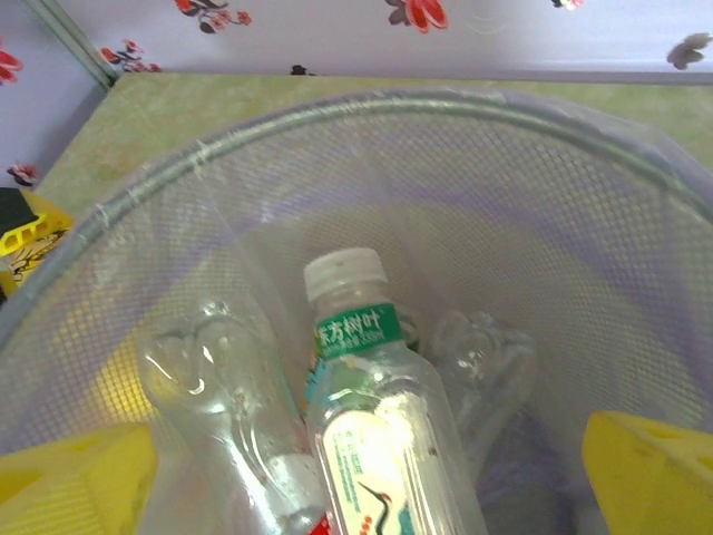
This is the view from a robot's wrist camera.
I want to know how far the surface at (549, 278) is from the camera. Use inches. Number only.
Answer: 7
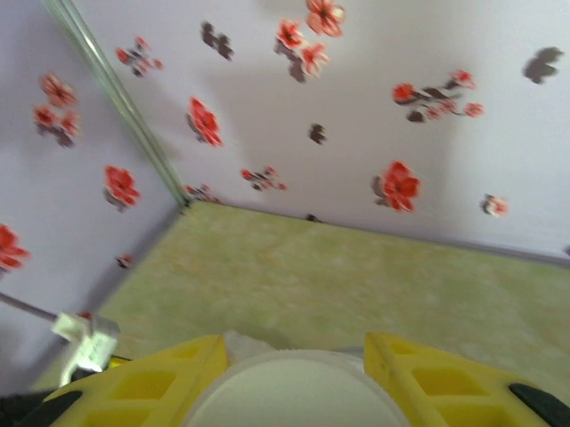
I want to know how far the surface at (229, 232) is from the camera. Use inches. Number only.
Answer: 33
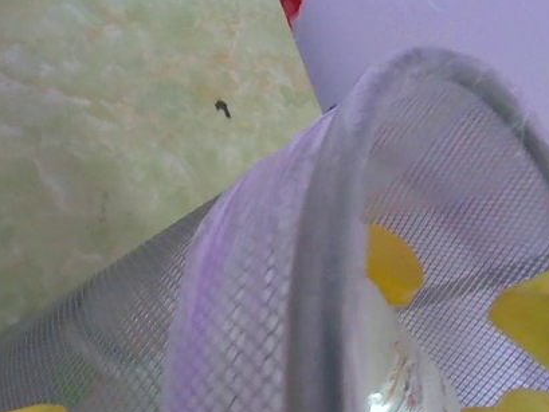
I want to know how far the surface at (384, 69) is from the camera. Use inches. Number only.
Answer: 5
